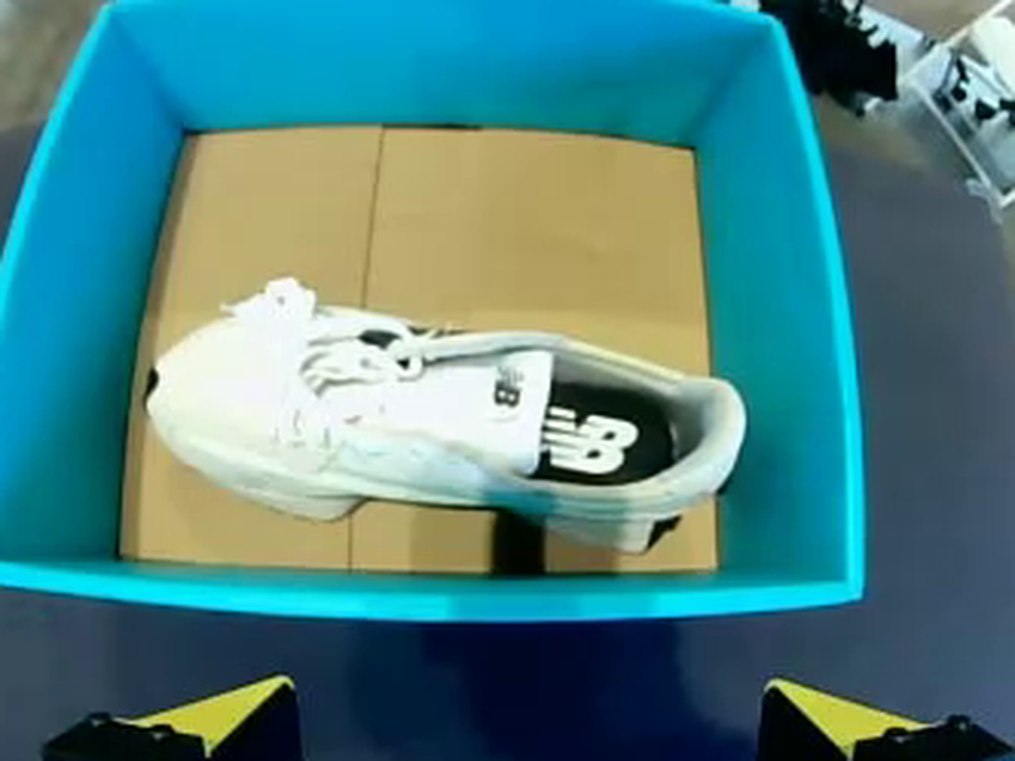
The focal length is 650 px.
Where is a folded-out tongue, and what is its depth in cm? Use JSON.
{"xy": [484, 408], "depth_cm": 25.7}
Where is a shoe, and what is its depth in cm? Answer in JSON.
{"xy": [310, 408], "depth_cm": 26.4}
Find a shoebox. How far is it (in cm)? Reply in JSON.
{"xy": [362, 65], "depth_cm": 31.5}
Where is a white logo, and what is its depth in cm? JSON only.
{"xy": [594, 441], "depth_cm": 32.1}
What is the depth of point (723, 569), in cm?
35.7
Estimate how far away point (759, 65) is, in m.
0.29
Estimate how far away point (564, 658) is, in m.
0.35
